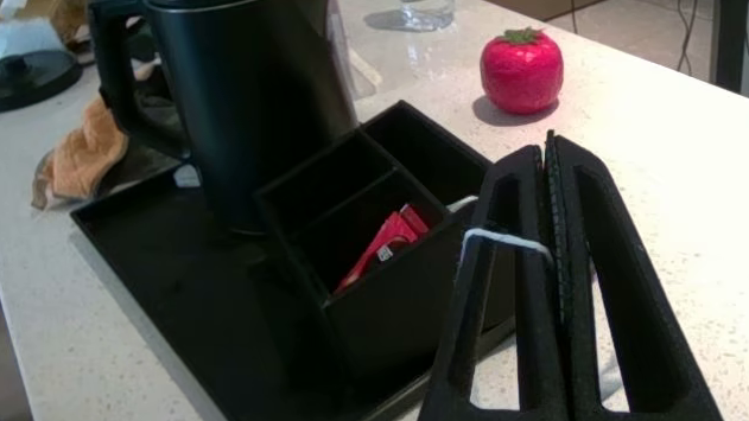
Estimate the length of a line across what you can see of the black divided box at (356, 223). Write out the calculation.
Real span ≈ 22.7 cm
Endpoints: (178, 357), (464, 143)
Span in pixels = √((464 - 178)² + (357 - 143)²) = 357 px
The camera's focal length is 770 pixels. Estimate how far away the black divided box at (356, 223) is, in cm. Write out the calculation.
Depth = focal length × real span / span in pixels = 770 × 22.7 / 357 = 49.0 cm
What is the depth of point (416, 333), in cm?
42.7
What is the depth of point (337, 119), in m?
0.59
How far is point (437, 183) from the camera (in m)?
0.51
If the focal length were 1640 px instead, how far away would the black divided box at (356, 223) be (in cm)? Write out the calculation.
Depth = focal length × real span / span in pixels = 1640 × 22.7 / 357 = 104.3 cm
